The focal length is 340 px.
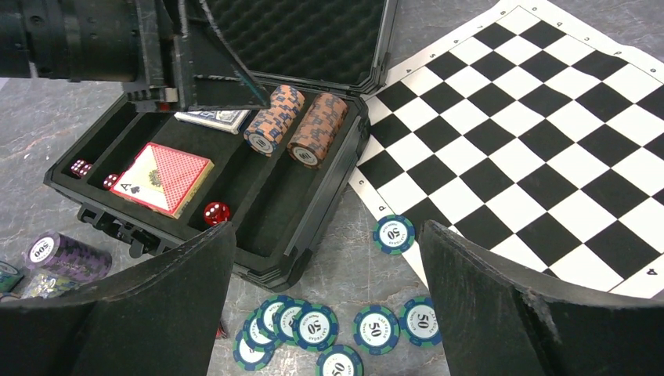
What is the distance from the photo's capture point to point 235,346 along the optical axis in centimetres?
30.9

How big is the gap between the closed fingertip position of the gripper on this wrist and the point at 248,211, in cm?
17.0

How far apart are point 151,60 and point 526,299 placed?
0.786 feet

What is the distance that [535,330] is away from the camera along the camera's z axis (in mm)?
66

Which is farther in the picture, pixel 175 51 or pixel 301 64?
pixel 301 64

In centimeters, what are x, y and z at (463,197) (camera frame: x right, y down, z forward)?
(12.9, 0.7, 32.8)

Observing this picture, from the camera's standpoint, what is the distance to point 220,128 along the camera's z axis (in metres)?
0.359

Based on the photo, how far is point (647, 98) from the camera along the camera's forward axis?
0.332 meters

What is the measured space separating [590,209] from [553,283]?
0.276 meters

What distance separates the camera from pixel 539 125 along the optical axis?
0.345 metres

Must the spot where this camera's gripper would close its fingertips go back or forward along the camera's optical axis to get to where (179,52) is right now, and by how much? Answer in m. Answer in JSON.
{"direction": "forward", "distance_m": 0.072}

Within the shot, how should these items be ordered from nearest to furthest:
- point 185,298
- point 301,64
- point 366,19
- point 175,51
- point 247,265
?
point 185,298 → point 175,51 → point 247,265 → point 366,19 → point 301,64

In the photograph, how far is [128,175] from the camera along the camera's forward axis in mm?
347

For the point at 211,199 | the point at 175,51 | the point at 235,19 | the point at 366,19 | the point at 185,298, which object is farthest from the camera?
the point at 235,19

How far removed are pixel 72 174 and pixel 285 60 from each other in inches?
11.30

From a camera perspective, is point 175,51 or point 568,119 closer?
point 175,51

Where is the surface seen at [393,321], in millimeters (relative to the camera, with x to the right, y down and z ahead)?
(54, 113, 288)

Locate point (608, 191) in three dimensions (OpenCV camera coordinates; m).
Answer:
(0.248, 0.002, 0.299)

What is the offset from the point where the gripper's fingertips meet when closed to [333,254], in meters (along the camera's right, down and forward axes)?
(0.005, 0.047, 0.182)

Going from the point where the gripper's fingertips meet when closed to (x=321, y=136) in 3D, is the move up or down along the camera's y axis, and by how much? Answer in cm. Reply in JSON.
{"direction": "up", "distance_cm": 6.6}

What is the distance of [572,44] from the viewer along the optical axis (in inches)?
15.11

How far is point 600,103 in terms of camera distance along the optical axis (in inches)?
13.41

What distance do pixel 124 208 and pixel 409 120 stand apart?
1.032ft

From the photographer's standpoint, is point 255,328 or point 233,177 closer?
point 255,328

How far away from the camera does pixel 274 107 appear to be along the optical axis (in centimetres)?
34.7

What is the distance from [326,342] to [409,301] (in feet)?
0.262

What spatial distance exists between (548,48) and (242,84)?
0.353 metres
